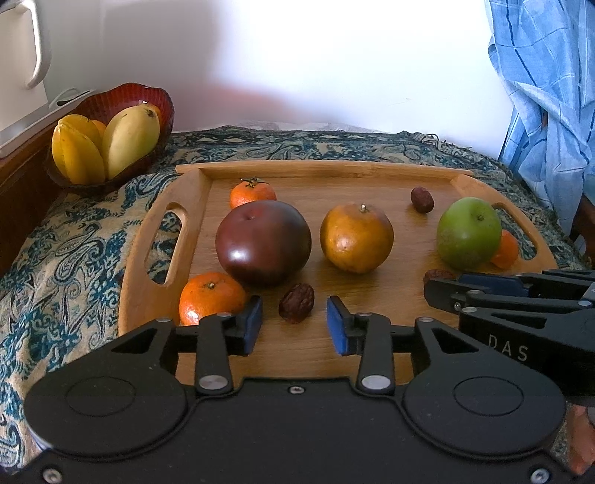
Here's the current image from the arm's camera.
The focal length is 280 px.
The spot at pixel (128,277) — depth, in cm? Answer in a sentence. Relative to the camera, the spot at pixel (128,277) sits at a depth of 15.2 cm.
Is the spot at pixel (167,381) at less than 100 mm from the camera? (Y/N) Y
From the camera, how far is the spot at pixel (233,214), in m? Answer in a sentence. Relative to the camera, the spot at pixel (233,214) sits at a depth of 0.183 m.
